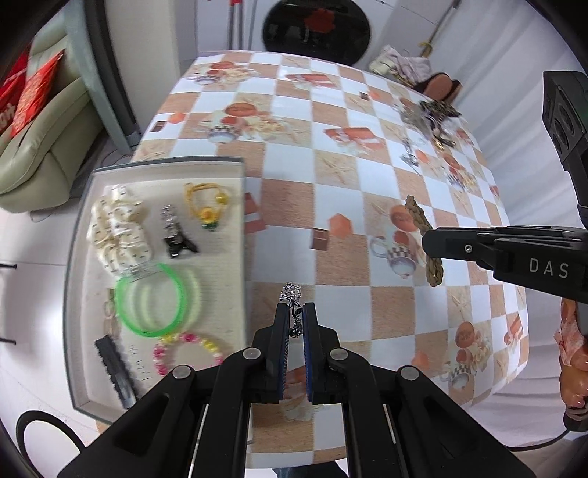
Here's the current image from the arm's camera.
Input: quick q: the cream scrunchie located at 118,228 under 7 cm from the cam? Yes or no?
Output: No.
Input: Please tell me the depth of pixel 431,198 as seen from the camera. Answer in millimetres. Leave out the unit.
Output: 322
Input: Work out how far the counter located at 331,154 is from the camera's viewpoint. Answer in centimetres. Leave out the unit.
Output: 30.4
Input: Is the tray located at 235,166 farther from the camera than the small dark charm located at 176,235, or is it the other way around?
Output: tray
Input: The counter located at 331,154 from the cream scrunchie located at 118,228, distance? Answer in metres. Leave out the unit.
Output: 0.287
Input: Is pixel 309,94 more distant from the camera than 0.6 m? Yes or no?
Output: No.
